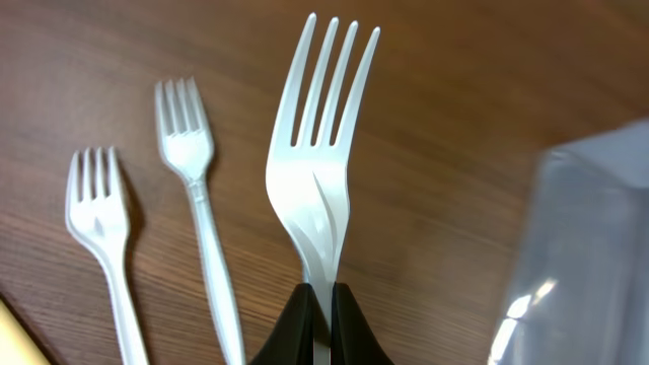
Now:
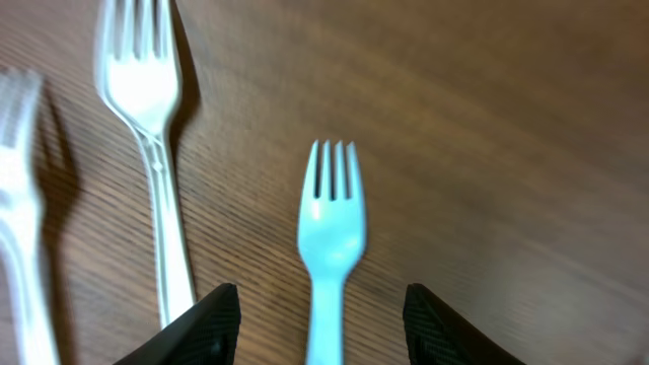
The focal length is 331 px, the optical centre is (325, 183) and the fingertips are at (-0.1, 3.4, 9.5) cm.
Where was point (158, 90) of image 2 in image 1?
[198, 150]
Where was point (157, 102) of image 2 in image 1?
[197, 158]
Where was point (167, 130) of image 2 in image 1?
[204, 175]
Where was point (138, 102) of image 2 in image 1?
[184, 160]
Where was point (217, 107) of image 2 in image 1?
[231, 160]
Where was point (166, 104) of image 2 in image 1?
[204, 159]
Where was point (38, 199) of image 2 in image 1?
[123, 228]
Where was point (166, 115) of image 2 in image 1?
[204, 165]
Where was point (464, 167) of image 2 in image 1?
[393, 181]
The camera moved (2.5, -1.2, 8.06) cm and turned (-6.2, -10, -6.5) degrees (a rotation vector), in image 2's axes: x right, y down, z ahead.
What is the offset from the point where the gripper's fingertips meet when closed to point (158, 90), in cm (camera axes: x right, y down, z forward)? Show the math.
Match in image 1: (198, 150)
Lens distortion: small
Corrected for the turn = (198, 150) rotated by (6.2, 10, 6.5) degrees = (265, 105)
Parallax in x = 265 - 158 = 107 px
Pixels from centre = 265 - 325 = -60 px
Depth = (focal length * move right - pixels from centre * move ahead) / parallax = (331 * 2.5 - (-60) * 8.06) / 107 = (827.5 - (-483.6)) / 107 = 1311.1 / 107 = 12.3 cm
Right of the camera = (x - centre x) * depth / focal length = (158 - 325) * 12.3 / 331 = -6.2 cm
Down from the camera = (y - centre y) * depth / focal length = (90 - 183) * 12.3 / 331 = -3.5 cm
Offset = (right, down, depth) - fingertips = (-6.2, -3.5, 12.3) - (-0.1, 3.4, 9.5) = (-6.1, -6.9, 2.8) cm
Between the fingers? no
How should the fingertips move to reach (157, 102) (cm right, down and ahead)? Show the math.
Match in image 1: (197, 158)
Lens distortion: small
Corrected for the turn = (197, 158) rotated by (6.2, 10, 6.5) degrees = (264, 113)
Parallax in x = 264 - 157 = 107 px
Pixels from centre = 264 - 325 = -61 px
Depth = (focal length * move right - pixels from centre * move ahead) / parallax = (331 * 2.5 - (-61) * 8.06) / 107 = (827.5 - (-491.66)) / 107 = 1319.16 / 107 = 12.3 cm
Right of the camera = (x - centre x) * depth / focal length = (157 - 325) * 12.3 / 331 = -6.2 cm
Down from the camera = (y - centre y) * depth / focal length = (102 - 183) * 12.3 / 331 = -3.0 cm
Offset = (right, down, depth) - fingertips = (-6.2, -3.0, 12.3) - (-0.1, 3.4, 9.5) = (-6.1, -6.4, 2.8) cm
Between the fingers? no
